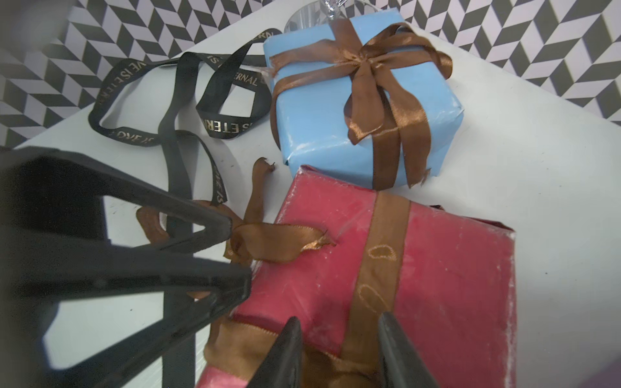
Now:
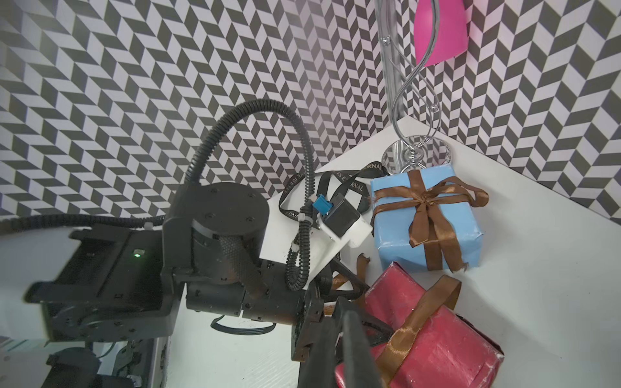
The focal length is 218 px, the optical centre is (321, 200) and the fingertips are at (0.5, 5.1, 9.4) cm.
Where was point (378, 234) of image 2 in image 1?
[285, 131]
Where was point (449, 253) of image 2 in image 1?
[412, 152]
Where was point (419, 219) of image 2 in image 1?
[362, 87]
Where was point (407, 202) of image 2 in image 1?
[334, 69]
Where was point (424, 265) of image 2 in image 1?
[369, 179]
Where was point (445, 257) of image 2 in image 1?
[405, 160]
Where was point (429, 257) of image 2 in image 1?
[379, 163]
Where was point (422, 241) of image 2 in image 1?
[370, 130]
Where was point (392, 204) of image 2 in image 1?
[306, 74]
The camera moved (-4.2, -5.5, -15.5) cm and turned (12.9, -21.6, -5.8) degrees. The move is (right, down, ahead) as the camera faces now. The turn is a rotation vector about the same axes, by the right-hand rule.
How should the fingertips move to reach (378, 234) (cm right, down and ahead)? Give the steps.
In image 1: (285, 131)
Lens distortion: small, but non-square pixels can throw off triangulation
Depth by eye ≈ 30.9 cm
Right of the camera ≈ 8.0 cm
Down from the camera ≈ 4.4 cm
Offset = (right, down, depth) - fingertips = (8.0, 4.4, 30.9) - (0.5, 5.1, 9.4) = (7.5, -0.7, 21.5) cm
Is that point where the fingertips would close? no
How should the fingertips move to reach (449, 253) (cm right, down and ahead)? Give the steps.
In image 1: (412, 152)
Lens distortion: small
Corrected for the turn = (412, 152) rotated by (-12.9, 21.6, 5.8) degrees = (533, 213)
Shift in x = 533 - 449 = 84 px
Pixels from centre = 533 - 321 = 212 px
Depth = (focal length · move right - pixels from centre · move ahead) / shift = (218 · (-4.2) - 212 · (-15.5)) / 84 = (-915.6 - (-3286)) / 84 = 2370.4 / 84 = 28.2 cm
Right of the camera ≈ 16.5 cm
Down from the camera ≈ 6.4 cm
Offset = (right, down, depth) - fingertips = (16.5, 6.4, 28.2) - (0.5, 5.1, 9.4) = (16.0, 1.3, 18.8) cm
Is that point where the fingertips would close? no
